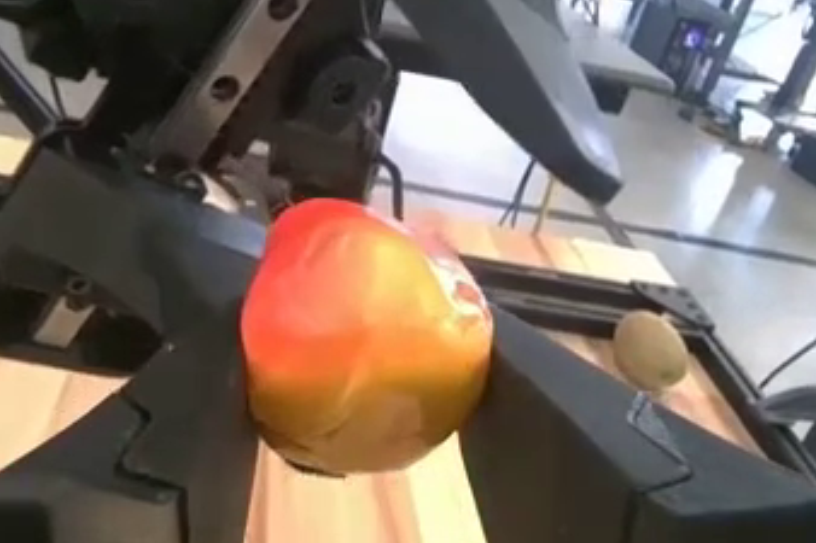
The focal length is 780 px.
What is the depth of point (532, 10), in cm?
11.7
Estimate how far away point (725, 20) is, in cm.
431.4
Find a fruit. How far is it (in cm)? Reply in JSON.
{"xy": [365, 319], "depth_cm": 8.4}
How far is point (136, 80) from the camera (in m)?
0.162
